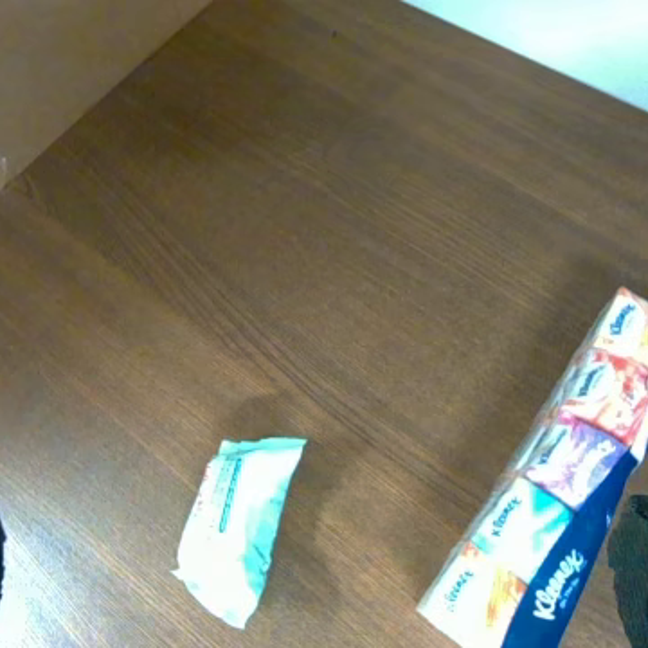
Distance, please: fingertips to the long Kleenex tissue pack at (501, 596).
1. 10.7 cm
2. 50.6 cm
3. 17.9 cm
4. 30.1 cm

4

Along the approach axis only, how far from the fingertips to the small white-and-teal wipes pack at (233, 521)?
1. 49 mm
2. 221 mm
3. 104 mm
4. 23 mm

2

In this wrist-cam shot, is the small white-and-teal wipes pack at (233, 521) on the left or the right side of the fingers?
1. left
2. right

1

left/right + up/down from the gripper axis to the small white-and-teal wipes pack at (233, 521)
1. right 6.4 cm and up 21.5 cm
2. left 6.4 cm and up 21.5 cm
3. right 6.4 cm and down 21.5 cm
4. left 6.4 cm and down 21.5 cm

4

